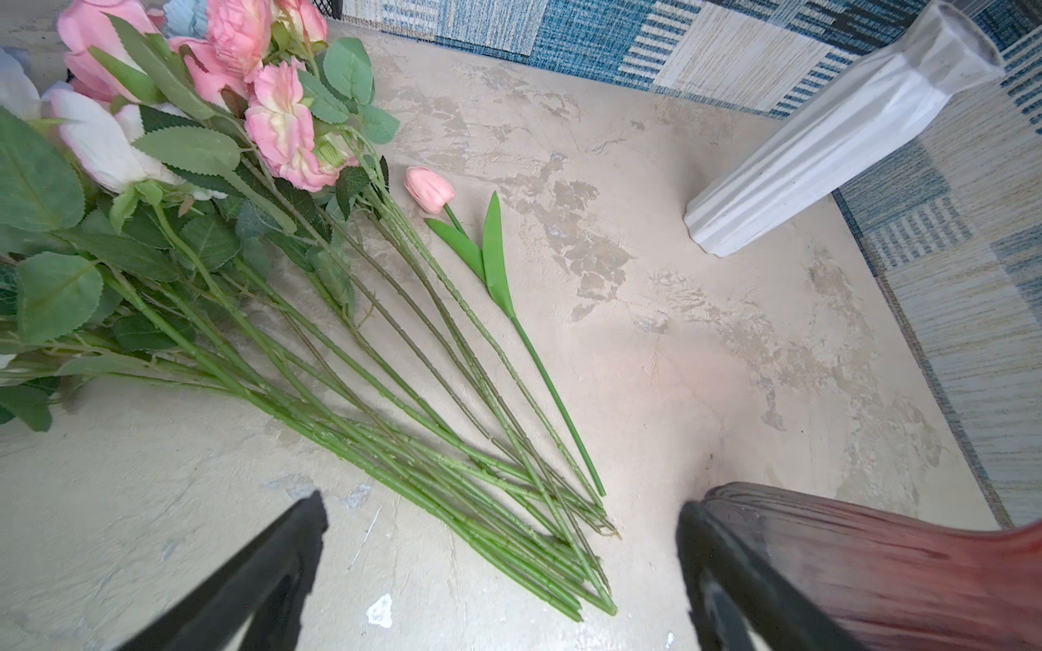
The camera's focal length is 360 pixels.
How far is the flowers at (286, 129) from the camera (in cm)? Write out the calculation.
True size: about 4.0 cm
Edge pixels: (254, 143), (313, 119)
Size in pixels = sqrt((313 - 254)^2 + (143 - 119)^2) = 64 px
Depth = focal length * true size / size in pixels = 360 * 4.0 / 64 = 22.5 cm
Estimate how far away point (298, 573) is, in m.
0.086
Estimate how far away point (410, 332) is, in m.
0.311
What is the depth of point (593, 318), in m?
0.373
